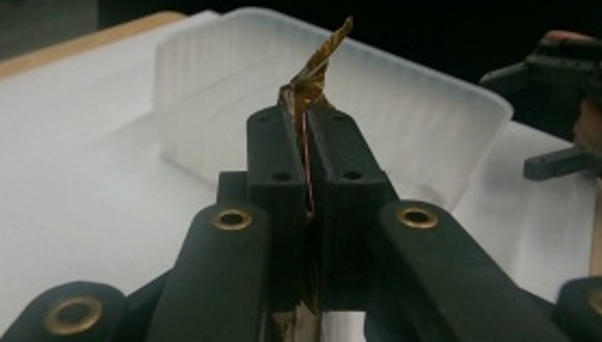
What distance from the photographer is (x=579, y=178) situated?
466mm

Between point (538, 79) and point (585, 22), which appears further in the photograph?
point (585, 22)

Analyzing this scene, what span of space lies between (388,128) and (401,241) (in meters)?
0.327

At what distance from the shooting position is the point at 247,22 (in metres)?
0.413

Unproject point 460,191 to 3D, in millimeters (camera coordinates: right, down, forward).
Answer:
(120, 15, 368)

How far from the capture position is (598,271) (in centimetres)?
36.0

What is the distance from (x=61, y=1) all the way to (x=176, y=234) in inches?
94.09

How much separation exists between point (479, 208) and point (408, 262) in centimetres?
35.9

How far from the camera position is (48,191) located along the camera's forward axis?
0.317 m

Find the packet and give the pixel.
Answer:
(317, 72)

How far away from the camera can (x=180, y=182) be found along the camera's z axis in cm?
34.9

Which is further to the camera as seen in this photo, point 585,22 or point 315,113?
point 585,22

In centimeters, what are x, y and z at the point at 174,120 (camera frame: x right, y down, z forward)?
(-9.3, -3.7, 33.7)

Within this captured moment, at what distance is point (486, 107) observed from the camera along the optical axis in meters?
0.347

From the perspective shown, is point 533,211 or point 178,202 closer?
point 178,202

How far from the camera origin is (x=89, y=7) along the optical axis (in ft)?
7.302

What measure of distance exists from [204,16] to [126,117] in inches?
11.07

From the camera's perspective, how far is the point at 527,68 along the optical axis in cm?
40.6
